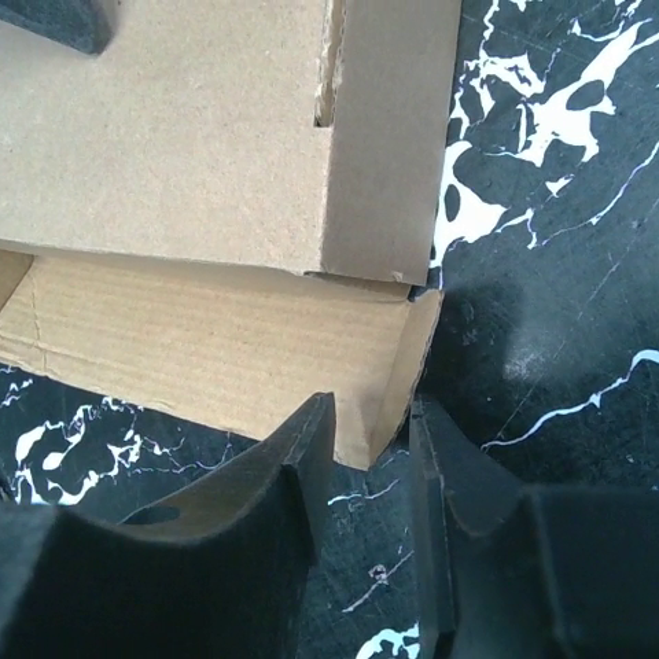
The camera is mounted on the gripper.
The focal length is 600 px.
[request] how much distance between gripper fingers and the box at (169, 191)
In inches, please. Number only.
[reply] 2.8
